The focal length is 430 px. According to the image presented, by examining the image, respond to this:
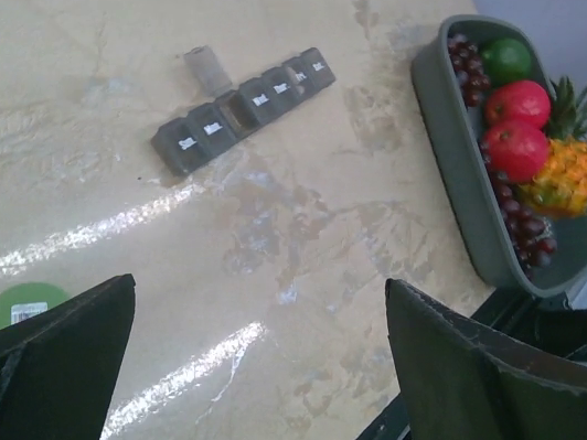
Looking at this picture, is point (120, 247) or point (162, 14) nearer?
point (120, 247)

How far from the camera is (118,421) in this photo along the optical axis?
0.885 ft

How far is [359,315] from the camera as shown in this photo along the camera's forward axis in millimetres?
406

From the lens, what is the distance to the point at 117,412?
271 millimetres

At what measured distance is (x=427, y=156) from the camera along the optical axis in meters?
0.525

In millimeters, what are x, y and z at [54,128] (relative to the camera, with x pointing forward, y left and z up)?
(285, 162, 62)

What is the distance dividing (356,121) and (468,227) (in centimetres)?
18.7

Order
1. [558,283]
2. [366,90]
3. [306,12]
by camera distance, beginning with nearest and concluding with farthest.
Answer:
[306,12]
[366,90]
[558,283]

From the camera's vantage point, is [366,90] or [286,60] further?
[366,90]

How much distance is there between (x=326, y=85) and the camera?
416 mm

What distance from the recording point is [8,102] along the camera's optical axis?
0.272m

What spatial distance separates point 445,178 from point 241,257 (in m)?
0.301

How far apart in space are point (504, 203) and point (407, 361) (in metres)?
0.440

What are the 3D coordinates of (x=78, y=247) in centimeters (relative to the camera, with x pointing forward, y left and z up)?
(27.8, 14.1, -1.8)

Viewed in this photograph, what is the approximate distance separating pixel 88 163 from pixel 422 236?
0.349m

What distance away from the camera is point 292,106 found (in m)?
0.387

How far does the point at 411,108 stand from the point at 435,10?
19.7cm

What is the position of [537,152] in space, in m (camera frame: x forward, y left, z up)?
(0.532, -0.301, 0.083)

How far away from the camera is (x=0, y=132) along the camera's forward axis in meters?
0.265

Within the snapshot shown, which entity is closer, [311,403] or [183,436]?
[183,436]

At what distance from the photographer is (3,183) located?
10.27 inches

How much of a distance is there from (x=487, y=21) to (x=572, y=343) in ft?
1.354

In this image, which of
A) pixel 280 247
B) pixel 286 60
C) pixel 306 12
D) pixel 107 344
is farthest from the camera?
pixel 306 12
